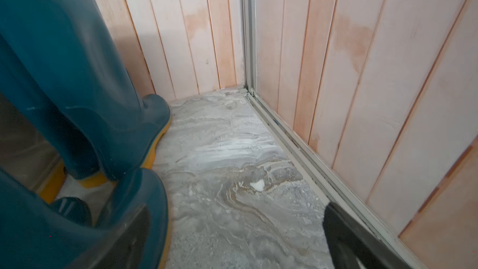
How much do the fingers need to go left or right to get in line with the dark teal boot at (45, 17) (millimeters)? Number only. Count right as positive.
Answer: -180
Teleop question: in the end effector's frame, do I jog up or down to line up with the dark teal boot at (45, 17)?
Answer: up
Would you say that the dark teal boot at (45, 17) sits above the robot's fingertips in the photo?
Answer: yes
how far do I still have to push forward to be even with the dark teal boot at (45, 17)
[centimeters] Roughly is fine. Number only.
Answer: 12
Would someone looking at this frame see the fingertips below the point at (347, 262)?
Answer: no
